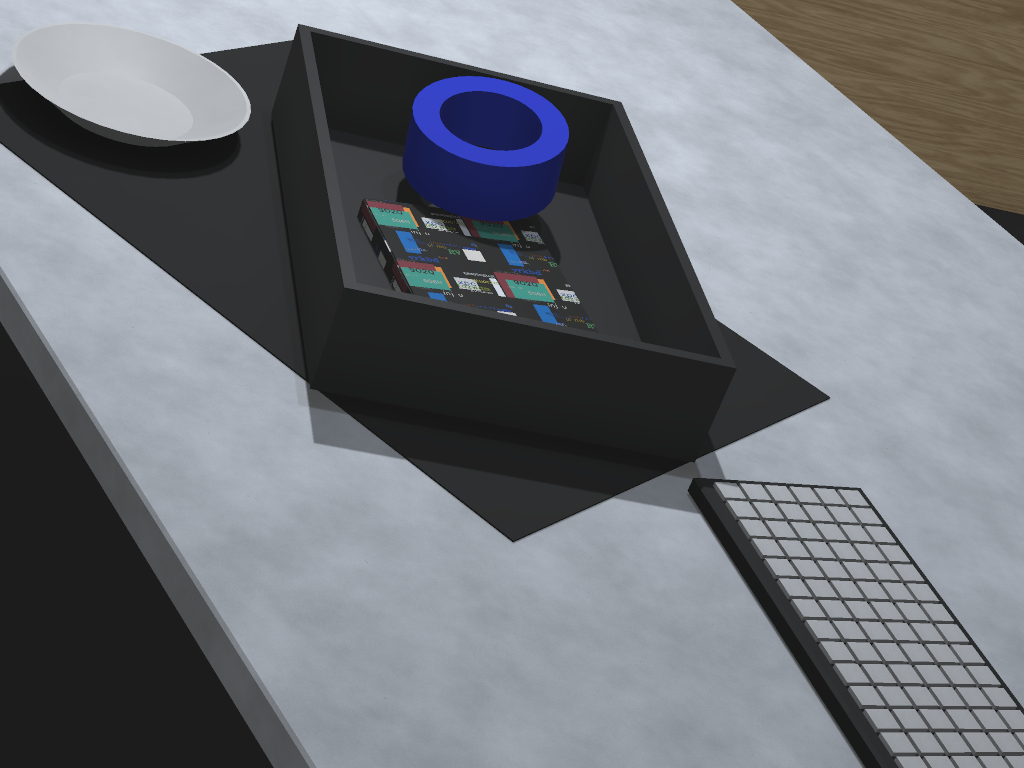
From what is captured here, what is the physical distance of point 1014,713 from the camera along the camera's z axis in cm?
128.3

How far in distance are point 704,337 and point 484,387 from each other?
0.158 metres

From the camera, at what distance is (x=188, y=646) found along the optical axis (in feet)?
8.476

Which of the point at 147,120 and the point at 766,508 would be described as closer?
the point at 766,508

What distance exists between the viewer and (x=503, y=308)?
1.489 metres

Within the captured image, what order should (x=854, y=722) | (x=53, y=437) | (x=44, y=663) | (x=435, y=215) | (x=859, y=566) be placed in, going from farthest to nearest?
(x=53, y=437), (x=44, y=663), (x=435, y=215), (x=859, y=566), (x=854, y=722)

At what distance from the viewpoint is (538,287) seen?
1.531 m

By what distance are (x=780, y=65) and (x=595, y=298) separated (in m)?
0.635

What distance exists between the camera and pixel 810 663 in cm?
127.0

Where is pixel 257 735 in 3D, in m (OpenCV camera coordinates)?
(-0.129, 0.178, 1.117)

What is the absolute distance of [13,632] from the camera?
250.4 centimetres

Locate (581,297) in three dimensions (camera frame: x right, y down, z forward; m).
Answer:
(0.050, -0.062, 1.575)

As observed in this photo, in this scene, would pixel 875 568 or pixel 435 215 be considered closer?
pixel 875 568

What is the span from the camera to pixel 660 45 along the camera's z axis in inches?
81.47

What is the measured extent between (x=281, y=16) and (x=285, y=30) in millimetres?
27

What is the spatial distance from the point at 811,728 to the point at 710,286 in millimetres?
510

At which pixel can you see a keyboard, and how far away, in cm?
[866, 625], 131.0 cm

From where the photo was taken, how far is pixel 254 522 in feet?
4.024
